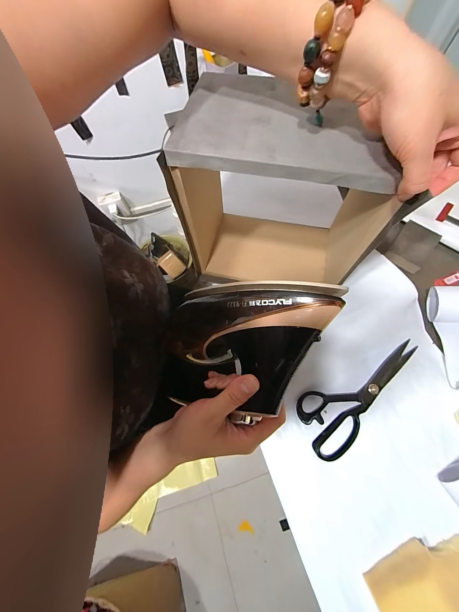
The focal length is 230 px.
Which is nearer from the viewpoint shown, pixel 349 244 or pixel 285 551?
pixel 349 244

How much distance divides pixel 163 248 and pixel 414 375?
0.900 meters

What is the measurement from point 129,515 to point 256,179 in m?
1.250

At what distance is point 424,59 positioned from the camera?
0.166m

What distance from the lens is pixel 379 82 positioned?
0.603 ft

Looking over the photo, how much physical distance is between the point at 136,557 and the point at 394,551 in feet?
3.282

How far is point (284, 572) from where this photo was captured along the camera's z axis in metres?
0.833

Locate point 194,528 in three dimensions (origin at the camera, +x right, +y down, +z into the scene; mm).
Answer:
(-142, 893, 942)

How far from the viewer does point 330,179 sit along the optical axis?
239mm

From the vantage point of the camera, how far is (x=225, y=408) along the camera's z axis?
22.0cm

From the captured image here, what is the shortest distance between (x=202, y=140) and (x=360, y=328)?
374 millimetres

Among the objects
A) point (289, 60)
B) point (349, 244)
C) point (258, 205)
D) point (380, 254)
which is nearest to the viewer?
point (289, 60)

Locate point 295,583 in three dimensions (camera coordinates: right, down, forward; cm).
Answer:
(23.1, 96.4, 81.6)

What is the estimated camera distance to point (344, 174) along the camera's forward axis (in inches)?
9.12

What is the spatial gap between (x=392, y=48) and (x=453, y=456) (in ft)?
1.638

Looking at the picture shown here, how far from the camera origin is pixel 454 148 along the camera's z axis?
0.211m

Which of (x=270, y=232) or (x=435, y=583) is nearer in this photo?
(x=435, y=583)

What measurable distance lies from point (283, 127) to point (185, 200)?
0.144 metres

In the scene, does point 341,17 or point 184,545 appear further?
point 184,545

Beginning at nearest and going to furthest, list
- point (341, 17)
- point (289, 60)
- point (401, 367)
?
point (341, 17)
point (289, 60)
point (401, 367)

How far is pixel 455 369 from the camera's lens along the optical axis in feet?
1.272

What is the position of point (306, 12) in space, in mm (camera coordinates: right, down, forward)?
(61, -231, 185)

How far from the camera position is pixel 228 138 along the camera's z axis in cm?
25.7
